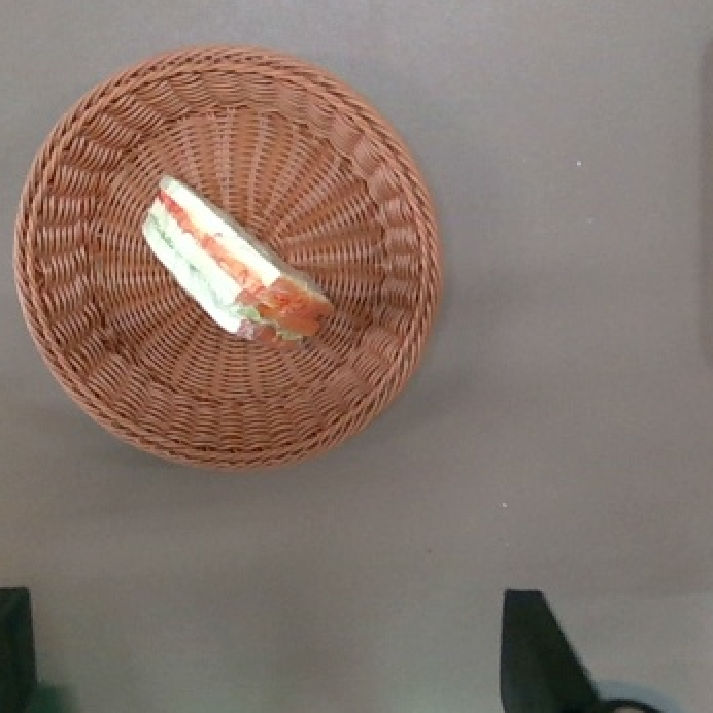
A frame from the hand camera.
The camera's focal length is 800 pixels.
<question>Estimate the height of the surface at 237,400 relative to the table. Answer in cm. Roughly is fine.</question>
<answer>2</answer>
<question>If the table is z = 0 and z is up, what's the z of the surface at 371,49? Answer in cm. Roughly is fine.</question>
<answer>0</answer>
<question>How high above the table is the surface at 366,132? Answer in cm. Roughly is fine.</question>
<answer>5</answer>
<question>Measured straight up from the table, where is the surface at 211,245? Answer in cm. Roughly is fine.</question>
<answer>9</answer>
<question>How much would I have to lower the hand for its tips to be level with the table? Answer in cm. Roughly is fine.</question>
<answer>45</answer>
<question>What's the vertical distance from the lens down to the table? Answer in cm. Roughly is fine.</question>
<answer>60</answer>
